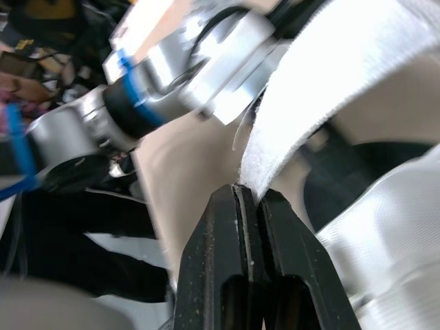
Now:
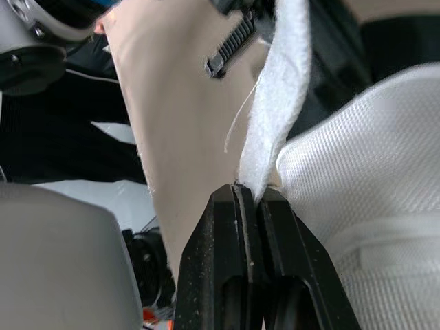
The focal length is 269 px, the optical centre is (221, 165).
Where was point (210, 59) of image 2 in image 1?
hidden
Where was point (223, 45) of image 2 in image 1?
hidden
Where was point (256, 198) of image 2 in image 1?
on the gripper
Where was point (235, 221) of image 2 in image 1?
on the gripper
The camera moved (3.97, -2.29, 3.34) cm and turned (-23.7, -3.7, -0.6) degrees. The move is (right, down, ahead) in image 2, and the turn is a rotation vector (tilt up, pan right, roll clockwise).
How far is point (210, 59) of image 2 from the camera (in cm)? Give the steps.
Same point in image 1: hidden, so can't triangulate
Estimated depth ≈ 15.3 cm
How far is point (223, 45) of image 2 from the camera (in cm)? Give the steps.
Same point in image 1: hidden, so can't triangulate
Estimated depth ≈ 14.4 cm
